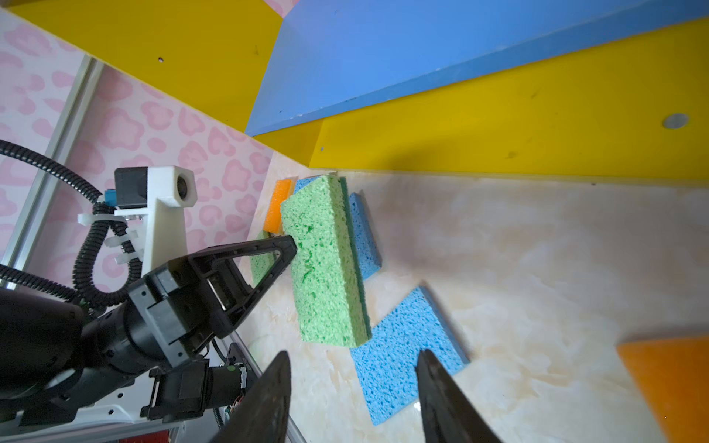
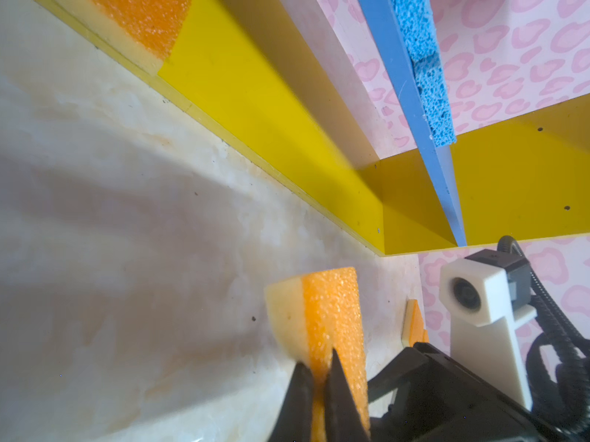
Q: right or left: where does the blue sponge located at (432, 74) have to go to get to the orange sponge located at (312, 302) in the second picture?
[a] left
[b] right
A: [a]
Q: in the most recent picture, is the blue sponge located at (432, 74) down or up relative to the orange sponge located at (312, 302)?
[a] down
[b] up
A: [b]
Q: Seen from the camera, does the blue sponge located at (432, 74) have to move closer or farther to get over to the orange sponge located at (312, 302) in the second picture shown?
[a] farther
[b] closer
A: [b]
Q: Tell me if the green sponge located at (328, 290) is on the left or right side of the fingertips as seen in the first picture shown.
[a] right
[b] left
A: [b]
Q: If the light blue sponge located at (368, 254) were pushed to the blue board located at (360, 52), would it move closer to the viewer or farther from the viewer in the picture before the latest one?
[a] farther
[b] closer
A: [b]
